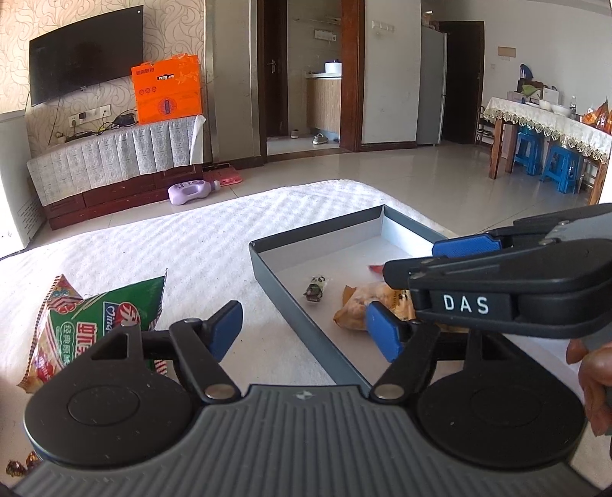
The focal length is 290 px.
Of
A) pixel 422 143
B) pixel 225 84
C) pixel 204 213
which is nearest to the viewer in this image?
pixel 204 213

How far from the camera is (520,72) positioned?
2.506 meters

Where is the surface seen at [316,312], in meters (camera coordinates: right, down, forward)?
(0.009, 0.062, 0.238)

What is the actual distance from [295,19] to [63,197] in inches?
125.21

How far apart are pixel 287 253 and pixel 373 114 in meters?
2.673

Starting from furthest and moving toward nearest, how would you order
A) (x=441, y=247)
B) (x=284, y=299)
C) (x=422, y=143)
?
(x=422, y=143) → (x=284, y=299) → (x=441, y=247)

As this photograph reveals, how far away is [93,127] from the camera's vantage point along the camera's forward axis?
4.946 ft

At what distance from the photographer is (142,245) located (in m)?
0.337

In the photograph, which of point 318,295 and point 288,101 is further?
point 288,101

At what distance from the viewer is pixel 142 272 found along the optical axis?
0.945ft

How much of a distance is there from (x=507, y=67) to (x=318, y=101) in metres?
2.835

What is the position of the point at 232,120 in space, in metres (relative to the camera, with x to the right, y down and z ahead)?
(-0.550, -0.905, 1.990)

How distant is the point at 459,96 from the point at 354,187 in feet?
14.045

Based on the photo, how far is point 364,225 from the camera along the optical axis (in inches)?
12.86

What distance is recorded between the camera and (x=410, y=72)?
249.7cm

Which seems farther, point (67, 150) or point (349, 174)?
point (349, 174)

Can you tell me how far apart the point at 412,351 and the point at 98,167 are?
185.8cm

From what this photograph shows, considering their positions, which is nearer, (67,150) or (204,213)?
(204,213)

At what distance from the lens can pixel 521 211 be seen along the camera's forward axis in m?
1.571

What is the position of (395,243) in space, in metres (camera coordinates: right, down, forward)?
(0.108, 0.005, 0.329)

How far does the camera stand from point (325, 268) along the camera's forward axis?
0.290 m

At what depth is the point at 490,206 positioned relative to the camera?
161.7 cm

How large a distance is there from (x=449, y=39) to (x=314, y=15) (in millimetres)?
2206
